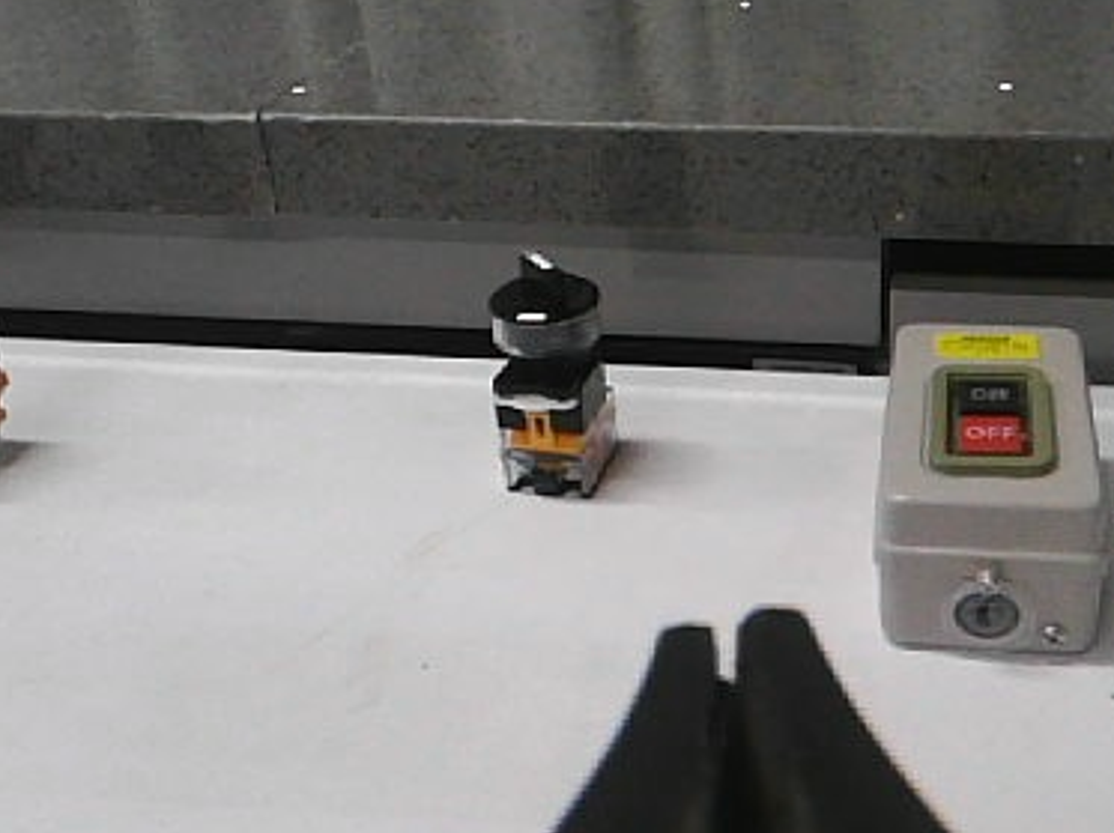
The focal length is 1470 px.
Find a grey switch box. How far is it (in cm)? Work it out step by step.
Location: (990, 497)
Opposite edges: (880, 483), (1104, 492)
Apparent span = sqrt((1104 - 880)**2 + (492 - 483)**2) = 224 px
True span ~ 5.6 cm
Distance from the camera = focal length * true span / apparent span = 1470 * 5.6 / 224 = 36.8 cm
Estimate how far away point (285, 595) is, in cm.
43.0
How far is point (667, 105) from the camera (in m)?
0.518
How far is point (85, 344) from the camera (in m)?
0.582
